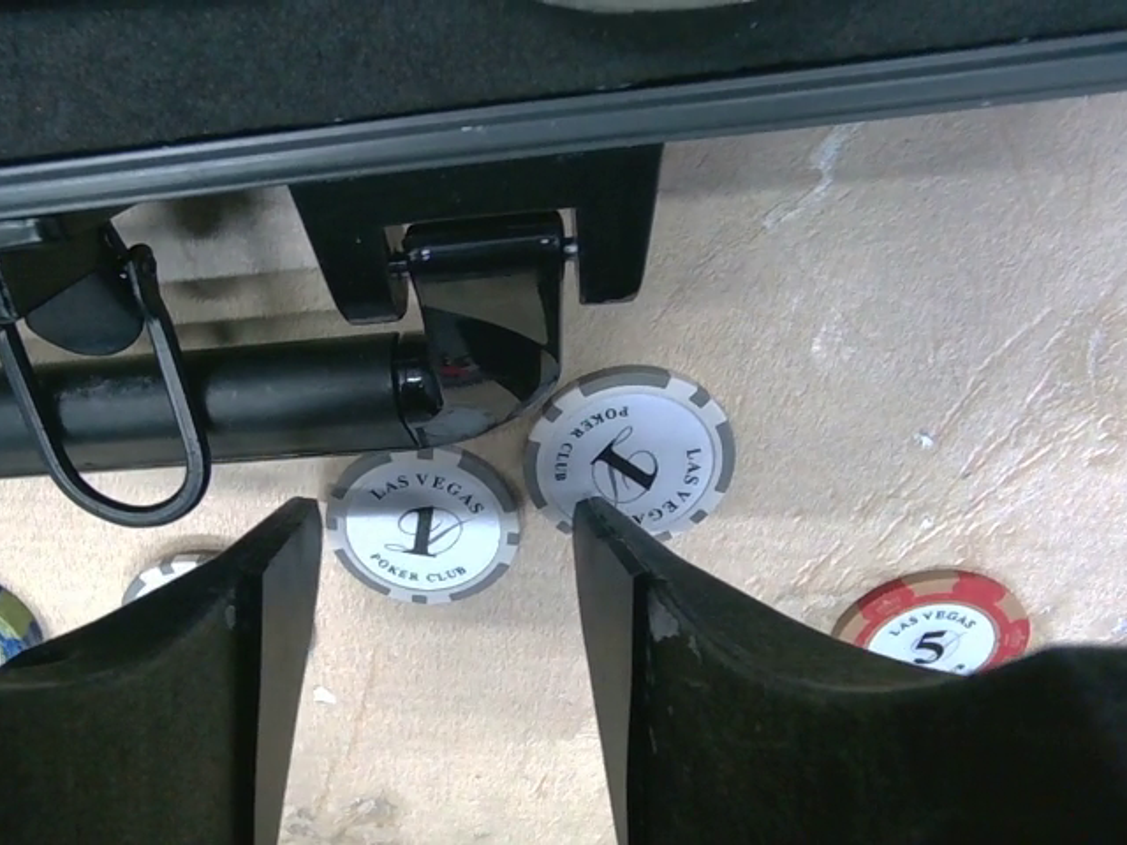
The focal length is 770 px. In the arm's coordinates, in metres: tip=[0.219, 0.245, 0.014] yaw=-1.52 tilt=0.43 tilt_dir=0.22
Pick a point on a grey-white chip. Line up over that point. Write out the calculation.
Grey-white chip: pixel (423, 523)
Where the gripper would land: (448, 496)
Offset right in the picture ≈ -0.005 m
Offset up in the picture ≈ -0.007 m
Picture right, in the arm's axes = (cos(yaw), sin(yaw)) = (cos(-1.52), sin(-1.52)) = (0.051, -0.999)
Picture up, in the arm's axes = (-sin(yaw), cos(yaw)) = (0.999, 0.051)
Move = offset right * picture right + offset up * picture up = -0.005 * (0.051, -0.999) + (-0.007) * (0.999, 0.051) = (-0.007, 0.005) m
Goal = tip + move = (0.219, 0.245) + (-0.007, 0.005) = (0.212, 0.250) m
Length of the move = sqrt((-0.007)^2 + 0.005^2) = 0.009 m
Lined up before moving (within 0.02 m)? 0.009 < 0.02, so yes
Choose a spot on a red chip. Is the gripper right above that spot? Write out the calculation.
Red chip: pixel (932, 625)
Where the gripper would land: (448, 496)
Offset right in the picture ≈ 0.104 m
Offset up in the picture ≈ -0.028 m
Picture right, in the arm's axes = (cos(yaw), sin(yaw)) = (cos(-1.52), sin(-1.52)) = (0.051, -0.999)
Picture up, in the arm's axes = (-sin(yaw), cos(yaw)) = (0.999, 0.051)
Move = offset right * picture right + offset up * picture up = 0.104 * (0.051, -0.999) + (-0.028) * (0.999, 0.051) = (-0.023, -0.105) m
Goal = tip + move = (0.219, 0.245) + (-0.023, -0.105) = (0.196, 0.140) m
Length of the move = sqrt((-0.023)^2 + (-0.105)^2) = 0.107 m
Lined up (within 0.02 m)? 0.107 >= 0.02, so no
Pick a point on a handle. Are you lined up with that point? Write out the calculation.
Handle: pixel (134, 409)
Where the gripper would land: (448, 496)
Offset right in the picture ≈ -0.048 m
Offset up in the picture ≈ 0.030 m
Picture right, in the arm's axes = (cos(yaw), sin(yaw)) = (cos(-1.52), sin(-1.52)) = (0.051, -0.999)
Picture up, in the arm's axes = (-sin(yaw), cos(yaw)) = (0.999, 0.051)
Move = offset right * picture right + offset up * picture up = -0.048 * (0.051, -0.999) + 0.030 * (0.999, 0.051) = (0.028, 0.049) m
Goal = tip + move = (0.219, 0.245) + (0.028, 0.049) = (0.247, 0.294) m
Length of the move = sqrt(0.028^2 + 0.049^2) = 0.056 m
Lined up (within 0.02 m)? 0.056 >= 0.02, so no
